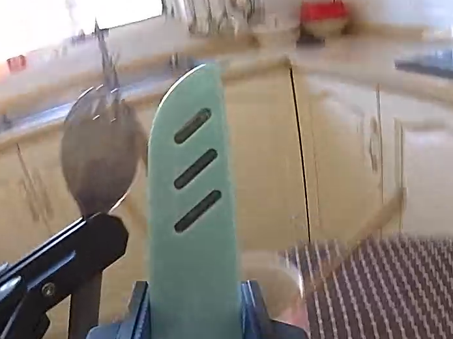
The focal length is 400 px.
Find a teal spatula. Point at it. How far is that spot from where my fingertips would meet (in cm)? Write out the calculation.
Where the fingertips would meet: pixel (199, 303), depth ≈ 12.9 cm
Teal spatula: pixel (195, 304), depth ≈ 10.2 cm
Forward = object depth - fingertip depth = 10.2 - 12.9 = -2.7 cm
Right of the fingertips ≈ -0.1 cm
Down from the fingertips ≈ -0.7 cm
Total distance = √(forward² + right² + down²) = √((-2.7)² + (-0.1)² + (-0.7)²) = 2.8 cm
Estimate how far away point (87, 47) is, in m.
1.516
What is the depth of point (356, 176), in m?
1.079
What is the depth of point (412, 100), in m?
0.766
